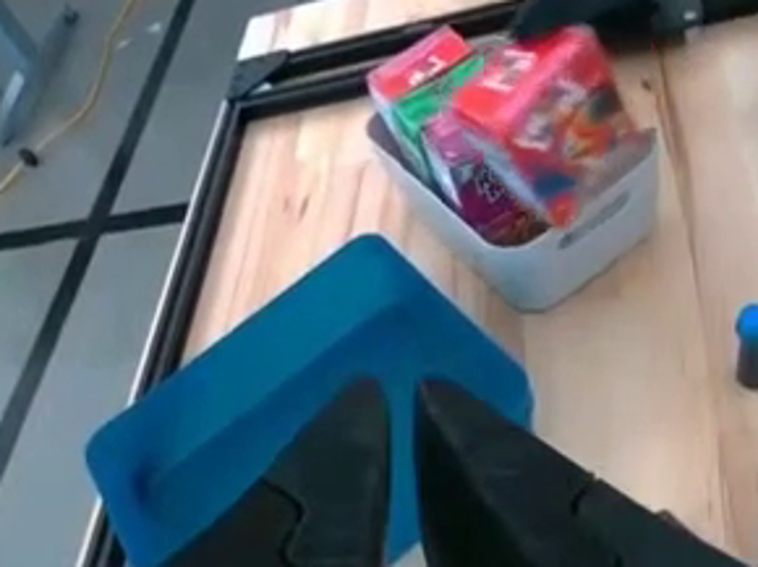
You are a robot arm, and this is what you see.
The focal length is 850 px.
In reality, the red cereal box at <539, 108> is 8.7 cm wide.
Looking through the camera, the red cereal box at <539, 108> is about 46.6 cm away.
